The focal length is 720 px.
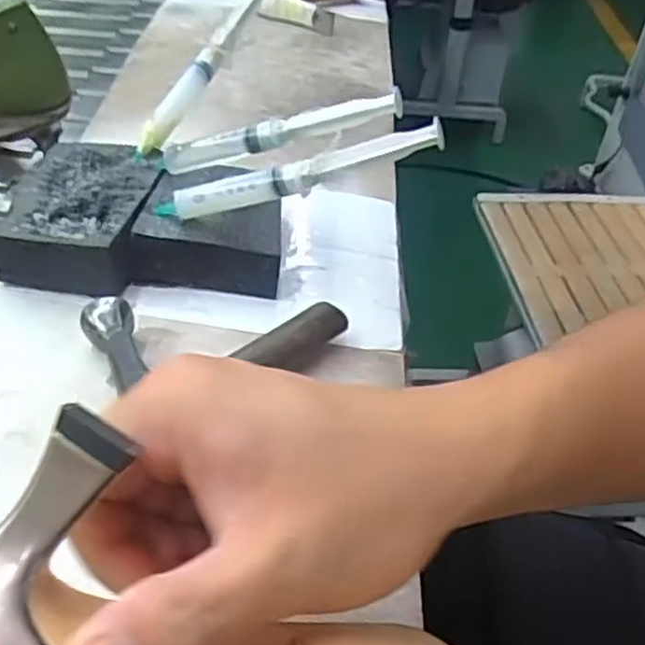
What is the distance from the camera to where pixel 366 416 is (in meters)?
0.20

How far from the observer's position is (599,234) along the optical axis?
1.10 meters

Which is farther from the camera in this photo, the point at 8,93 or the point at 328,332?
the point at 8,93

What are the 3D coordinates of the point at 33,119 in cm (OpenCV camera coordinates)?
(-22.6, -15.6, 58.2)

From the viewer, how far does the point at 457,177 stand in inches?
89.99

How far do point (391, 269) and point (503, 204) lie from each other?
706mm

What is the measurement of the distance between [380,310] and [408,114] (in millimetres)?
1963

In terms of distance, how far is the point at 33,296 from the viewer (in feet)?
1.38

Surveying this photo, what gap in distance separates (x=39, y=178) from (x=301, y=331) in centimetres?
21.0

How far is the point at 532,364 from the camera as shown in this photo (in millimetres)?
240

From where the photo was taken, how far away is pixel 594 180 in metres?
2.06

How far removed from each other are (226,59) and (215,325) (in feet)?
0.68

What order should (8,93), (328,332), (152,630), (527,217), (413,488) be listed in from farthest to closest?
(527,217) > (8,93) > (328,332) > (413,488) > (152,630)

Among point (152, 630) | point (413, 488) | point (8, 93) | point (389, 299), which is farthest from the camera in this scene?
point (8, 93)

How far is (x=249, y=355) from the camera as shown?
1.197ft

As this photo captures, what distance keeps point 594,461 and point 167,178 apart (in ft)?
1.08

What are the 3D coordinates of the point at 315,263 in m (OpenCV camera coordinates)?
(-0.005, -0.036, 0.473)

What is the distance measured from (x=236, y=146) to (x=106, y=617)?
35.2 centimetres

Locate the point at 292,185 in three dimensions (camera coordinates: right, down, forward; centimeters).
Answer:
(-1.7, -7.3, 40.7)

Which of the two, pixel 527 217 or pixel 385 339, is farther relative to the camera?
pixel 527 217

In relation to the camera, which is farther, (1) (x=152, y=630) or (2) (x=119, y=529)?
(2) (x=119, y=529)

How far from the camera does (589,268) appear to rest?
1012 millimetres

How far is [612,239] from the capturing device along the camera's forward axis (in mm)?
1090
